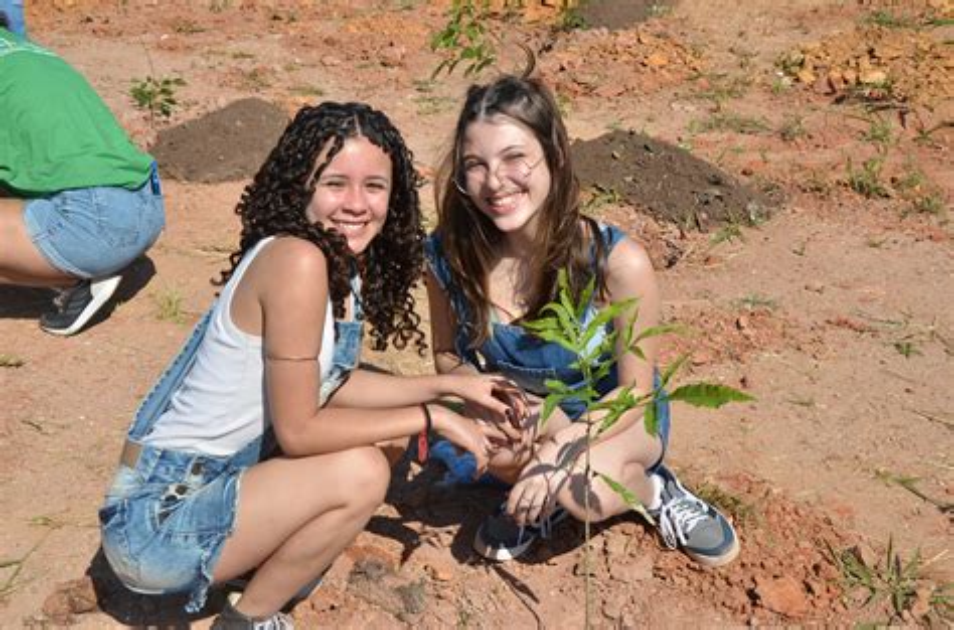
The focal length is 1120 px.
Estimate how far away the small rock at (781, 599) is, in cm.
260.0
